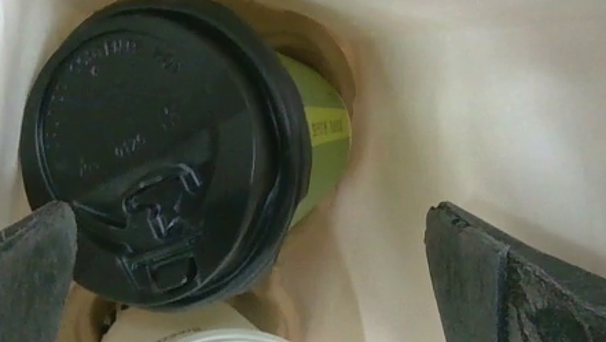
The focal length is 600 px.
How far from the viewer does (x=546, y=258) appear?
0.357 ft

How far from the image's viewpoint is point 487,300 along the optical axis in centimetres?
11.5

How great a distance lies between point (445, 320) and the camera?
139 mm

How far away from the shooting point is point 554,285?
93mm

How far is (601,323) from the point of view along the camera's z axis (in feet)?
0.26

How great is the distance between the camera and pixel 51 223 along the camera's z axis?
4.99 inches

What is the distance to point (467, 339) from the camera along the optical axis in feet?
0.41
